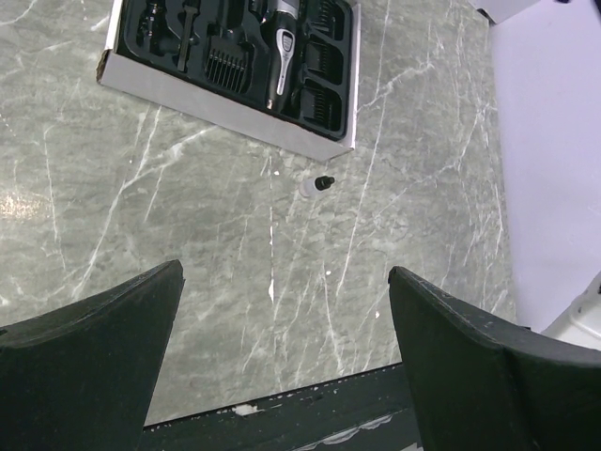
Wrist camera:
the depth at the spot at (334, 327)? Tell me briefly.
Roughly 47.1 centimetres.

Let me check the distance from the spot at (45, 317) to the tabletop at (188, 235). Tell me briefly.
Looks like 28.9 centimetres.

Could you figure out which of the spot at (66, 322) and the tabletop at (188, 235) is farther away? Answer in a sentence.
The tabletop at (188, 235) lies farther out.

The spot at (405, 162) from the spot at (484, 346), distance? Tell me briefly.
Just about 55.5 centimetres.

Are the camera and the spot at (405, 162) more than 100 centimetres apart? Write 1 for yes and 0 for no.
0

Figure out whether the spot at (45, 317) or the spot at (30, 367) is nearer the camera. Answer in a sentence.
The spot at (30, 367) sits closer.

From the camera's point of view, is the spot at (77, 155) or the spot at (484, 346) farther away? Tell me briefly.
the spot at (77, 155)

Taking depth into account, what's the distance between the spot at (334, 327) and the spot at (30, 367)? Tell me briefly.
About 42.8 centimetres, straight-line.

